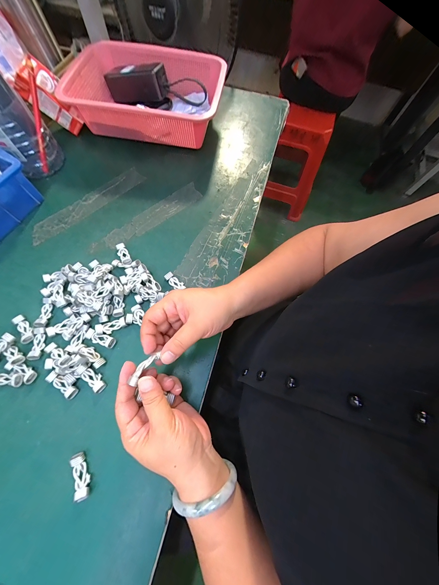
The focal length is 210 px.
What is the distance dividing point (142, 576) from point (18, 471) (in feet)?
0.592

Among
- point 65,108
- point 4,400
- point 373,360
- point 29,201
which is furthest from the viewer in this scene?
point 65,108

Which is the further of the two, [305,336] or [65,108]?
[65,108]

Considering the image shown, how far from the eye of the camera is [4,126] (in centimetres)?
33.9

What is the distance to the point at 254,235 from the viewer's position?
124.9cm

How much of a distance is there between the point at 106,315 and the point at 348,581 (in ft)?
1.113

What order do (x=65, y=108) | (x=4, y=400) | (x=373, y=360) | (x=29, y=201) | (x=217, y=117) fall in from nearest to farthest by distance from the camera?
(x=373, y=360) < (x=4, y=400) < (x=29, y=201) < (x=65, y=108) < (x=217, y=117)

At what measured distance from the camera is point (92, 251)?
0.362m

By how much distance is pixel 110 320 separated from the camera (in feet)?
1.042

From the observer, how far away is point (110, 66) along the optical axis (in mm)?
468

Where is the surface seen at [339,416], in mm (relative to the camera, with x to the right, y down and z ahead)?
(91, 95, 162)

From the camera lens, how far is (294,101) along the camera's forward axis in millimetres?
939

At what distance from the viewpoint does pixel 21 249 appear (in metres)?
0.360

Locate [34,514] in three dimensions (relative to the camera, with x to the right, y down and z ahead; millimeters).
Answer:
(-206, 248, 237)

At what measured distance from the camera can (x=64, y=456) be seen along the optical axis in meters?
0.257

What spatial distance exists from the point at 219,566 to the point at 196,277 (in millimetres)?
318

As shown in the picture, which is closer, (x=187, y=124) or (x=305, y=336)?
(x=305, y=336)

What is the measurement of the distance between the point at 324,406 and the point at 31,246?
47.7 centimetres

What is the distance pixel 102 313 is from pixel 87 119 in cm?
39.8

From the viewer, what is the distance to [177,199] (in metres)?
0.410

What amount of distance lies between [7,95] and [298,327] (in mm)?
566

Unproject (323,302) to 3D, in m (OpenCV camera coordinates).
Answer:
(0.107, 0.011, 0.218)
